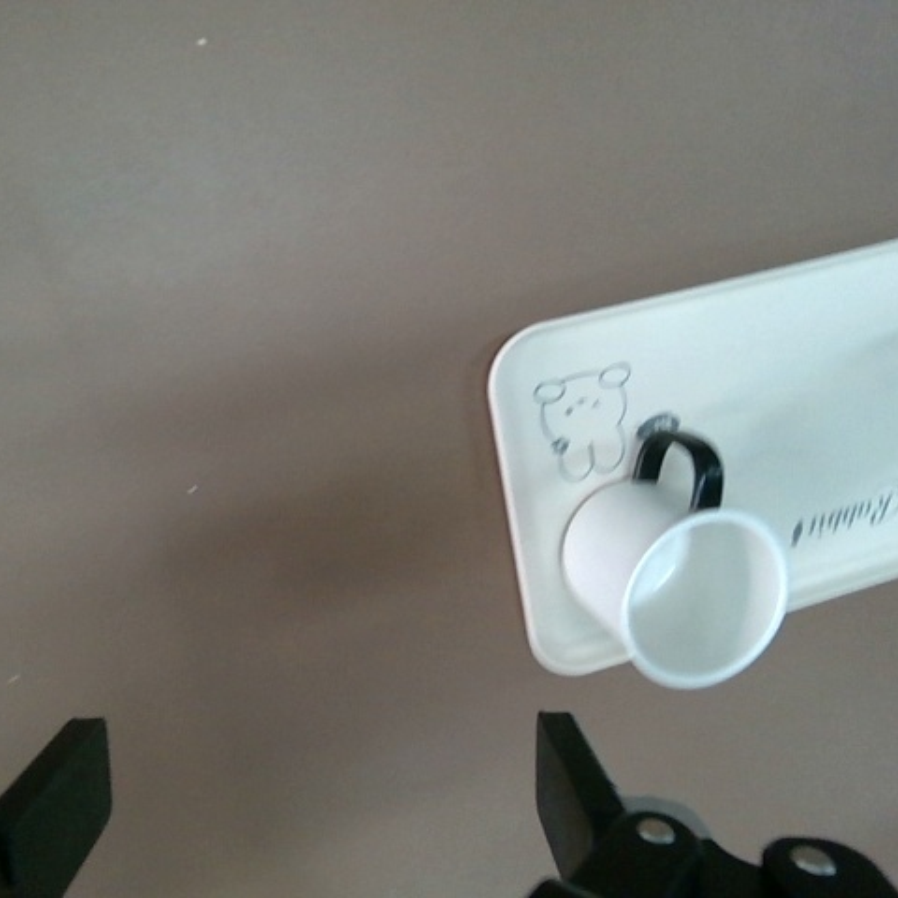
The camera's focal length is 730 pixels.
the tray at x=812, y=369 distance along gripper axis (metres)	0.291
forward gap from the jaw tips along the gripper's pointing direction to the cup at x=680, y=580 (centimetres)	28.8
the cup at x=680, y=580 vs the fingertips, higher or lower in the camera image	higher
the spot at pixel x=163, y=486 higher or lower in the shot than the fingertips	higher
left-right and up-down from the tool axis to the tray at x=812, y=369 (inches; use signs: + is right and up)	[+11.1, +3.6]
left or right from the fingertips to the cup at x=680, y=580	right
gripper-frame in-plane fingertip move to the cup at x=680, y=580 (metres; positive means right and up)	[+0.203, -0.041]
